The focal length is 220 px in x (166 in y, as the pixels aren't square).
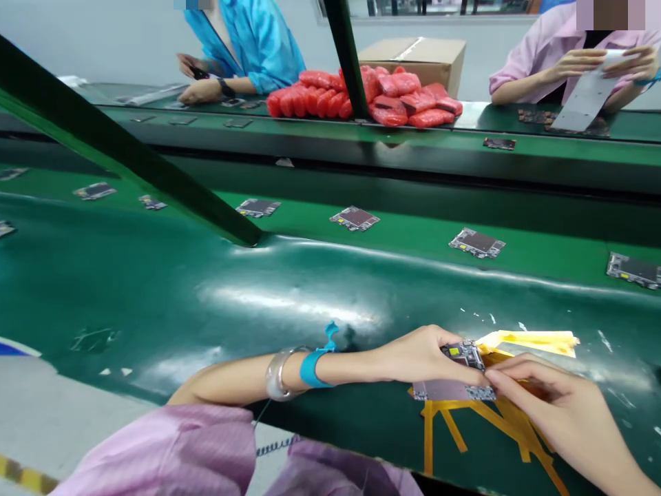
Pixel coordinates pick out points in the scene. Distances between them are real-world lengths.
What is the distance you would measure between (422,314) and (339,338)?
13.8cm

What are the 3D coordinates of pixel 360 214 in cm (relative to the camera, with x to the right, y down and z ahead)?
(6.7, -9.9, 48.8)

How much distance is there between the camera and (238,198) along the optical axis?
25.42 inches

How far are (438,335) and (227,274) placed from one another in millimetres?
405

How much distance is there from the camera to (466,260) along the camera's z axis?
13.24 inches

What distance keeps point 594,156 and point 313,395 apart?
3.045 feet

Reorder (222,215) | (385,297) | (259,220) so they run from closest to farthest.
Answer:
(385,297)
(222,215)
(259,220)

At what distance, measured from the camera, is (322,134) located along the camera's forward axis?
2.589ft

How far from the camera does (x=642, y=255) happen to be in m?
0.230

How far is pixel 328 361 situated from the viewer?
24.3 cm

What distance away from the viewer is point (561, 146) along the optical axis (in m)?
0.439

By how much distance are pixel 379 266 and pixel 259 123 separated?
3.026ft

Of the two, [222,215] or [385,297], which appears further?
[222,215]

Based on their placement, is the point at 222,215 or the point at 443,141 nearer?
the point at 222,215

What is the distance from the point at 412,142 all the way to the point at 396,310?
0.665 meters

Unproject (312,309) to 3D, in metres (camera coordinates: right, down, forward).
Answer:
(-0.025, 0.134, 0.389)

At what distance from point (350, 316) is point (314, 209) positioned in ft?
1.098

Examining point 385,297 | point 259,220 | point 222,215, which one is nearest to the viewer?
point 385,297

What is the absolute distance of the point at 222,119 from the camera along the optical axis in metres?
1.005

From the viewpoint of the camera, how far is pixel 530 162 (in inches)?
16.89

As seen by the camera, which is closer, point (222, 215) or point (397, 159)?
point (222, 215)

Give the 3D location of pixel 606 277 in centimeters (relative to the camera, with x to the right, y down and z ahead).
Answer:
(45.7, 6.9, 23.4)

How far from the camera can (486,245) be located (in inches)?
13.59
